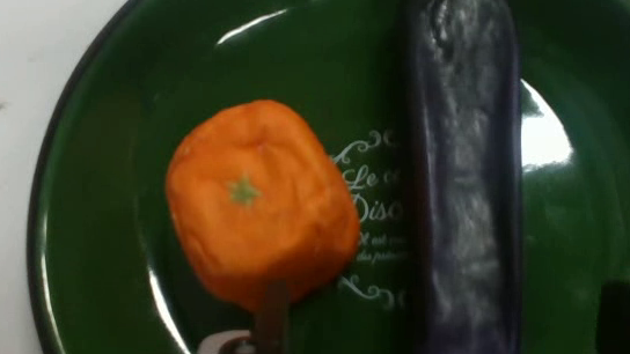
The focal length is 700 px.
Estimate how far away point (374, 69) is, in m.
0.263
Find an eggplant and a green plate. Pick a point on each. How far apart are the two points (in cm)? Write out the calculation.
Eggplant: pixel (463, 86), depth ≈ 22.4 cm
Green plate: pixel (280, 10), depth ≈ 26.6 cm
Gap across the image ≈ 7.0 cm
Depth gap = 26.6 − 22.4 = 4.2 cm
Distance = √(gap across the image² + depth gap²) = √(7.0² + 4.2²) = 8.2 cm
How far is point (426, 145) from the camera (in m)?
0.221
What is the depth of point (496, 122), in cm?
22.1
